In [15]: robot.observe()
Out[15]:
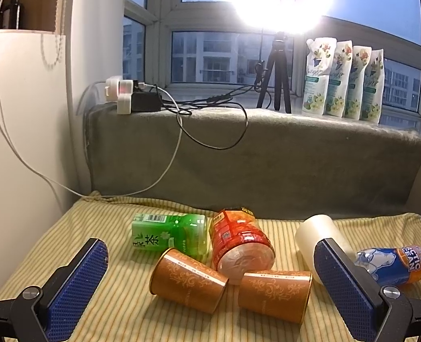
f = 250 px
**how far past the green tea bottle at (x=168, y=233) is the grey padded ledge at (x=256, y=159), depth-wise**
13.5 centimeters

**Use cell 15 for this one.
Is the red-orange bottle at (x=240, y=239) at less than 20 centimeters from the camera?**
No

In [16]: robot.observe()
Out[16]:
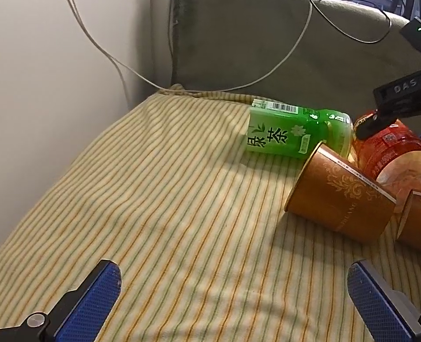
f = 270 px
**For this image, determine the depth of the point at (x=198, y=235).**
21.4 centimeters

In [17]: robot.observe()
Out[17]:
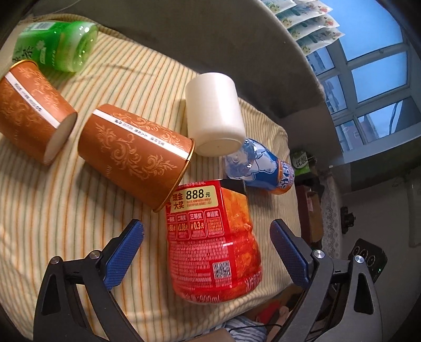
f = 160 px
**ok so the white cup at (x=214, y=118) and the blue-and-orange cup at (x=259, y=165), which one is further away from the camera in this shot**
The blue-and-orange cup

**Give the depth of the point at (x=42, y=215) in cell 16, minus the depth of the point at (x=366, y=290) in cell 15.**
16.3 centimeters

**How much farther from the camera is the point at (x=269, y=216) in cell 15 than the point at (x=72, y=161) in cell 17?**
41.0 centimeters

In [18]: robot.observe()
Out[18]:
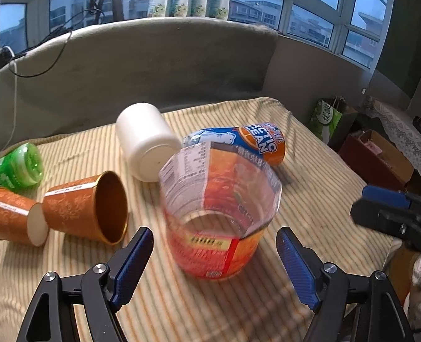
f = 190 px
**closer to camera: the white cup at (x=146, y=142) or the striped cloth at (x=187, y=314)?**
The striped cloth

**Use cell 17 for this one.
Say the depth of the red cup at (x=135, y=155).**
9.8 centimeters

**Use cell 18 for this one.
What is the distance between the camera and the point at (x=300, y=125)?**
36.3 centimeters

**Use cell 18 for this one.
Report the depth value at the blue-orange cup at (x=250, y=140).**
21.6 centimeters

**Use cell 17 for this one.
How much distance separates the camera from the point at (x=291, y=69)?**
28.6 centimeters

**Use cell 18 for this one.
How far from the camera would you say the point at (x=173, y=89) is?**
38.3 centimeters

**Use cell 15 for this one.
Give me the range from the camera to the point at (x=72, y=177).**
53.0 centimeters

